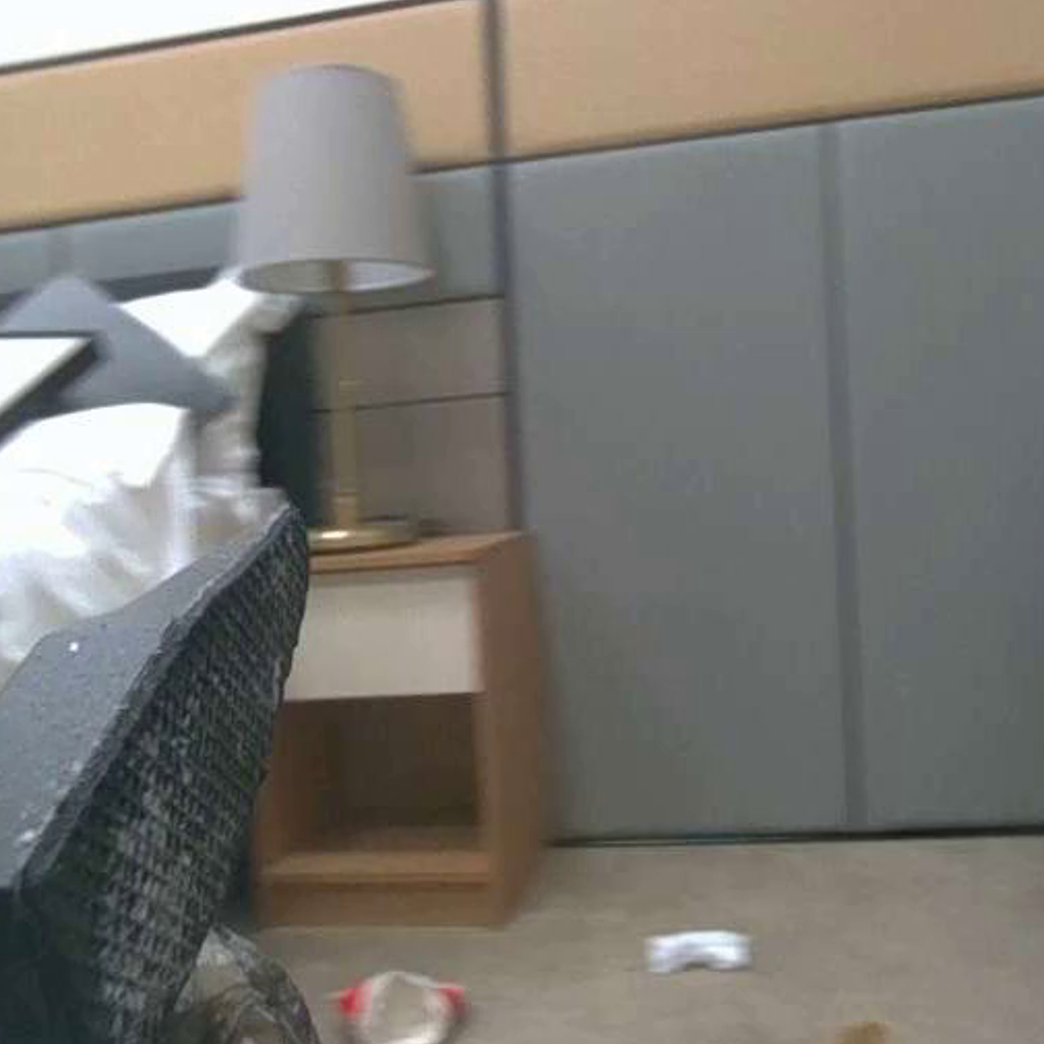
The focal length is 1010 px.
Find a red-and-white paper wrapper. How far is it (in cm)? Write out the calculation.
Location: (400, 1011)
Edge pixels: (342, 1017), (463, 1003)
Apparent size = sqrt((463 - 342)^2 + (1017 - 1003)^2) = 122 px
Physical size: about 14.5 cm
Depth = focal length * physical size / apparent size = 1010 * 14.5 / 122 = 120.0 cm
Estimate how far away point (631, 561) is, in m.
1.63
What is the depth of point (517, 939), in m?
1.33
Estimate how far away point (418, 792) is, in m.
1.69
